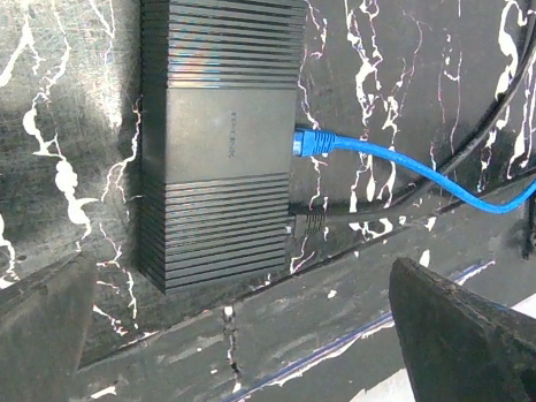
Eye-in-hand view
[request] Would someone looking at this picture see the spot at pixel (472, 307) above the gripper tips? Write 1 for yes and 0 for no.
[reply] 0.
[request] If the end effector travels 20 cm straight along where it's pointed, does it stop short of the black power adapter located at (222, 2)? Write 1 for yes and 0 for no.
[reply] 0
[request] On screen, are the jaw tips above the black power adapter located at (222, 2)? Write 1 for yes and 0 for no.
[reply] 0.
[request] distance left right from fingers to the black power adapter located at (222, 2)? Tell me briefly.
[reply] Something like 0.8 cm left.
